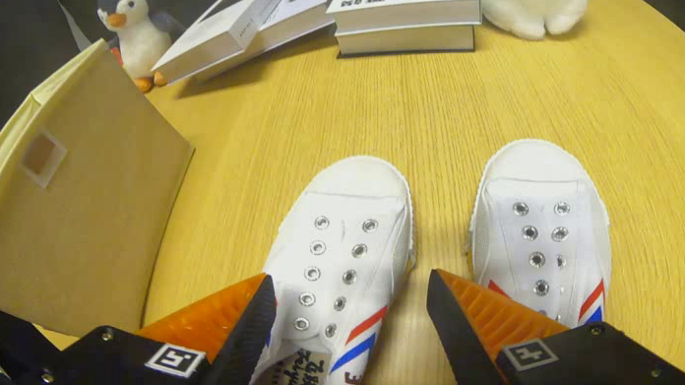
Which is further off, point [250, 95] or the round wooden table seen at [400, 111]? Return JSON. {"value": "point [250, 95]"}
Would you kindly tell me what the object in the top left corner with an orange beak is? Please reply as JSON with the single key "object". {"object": "plush bird toy"}
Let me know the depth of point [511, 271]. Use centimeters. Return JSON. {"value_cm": 14.3}
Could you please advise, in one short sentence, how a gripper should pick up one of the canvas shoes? Grip the shoe gently by its sides or the edge of its opening, so the soft canvas isn't crushed.
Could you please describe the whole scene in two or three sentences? A pair of white lace-less canvas shoes with red and blue stripes sits on a light wooden surface, between and beyond the orange and black fingers of a gripper. A tan, box-like or book-like object stands on the left, and some thick books lie at the back. A plush bird is at the top left, and part of a white, soft-looking object is visible at the top right.
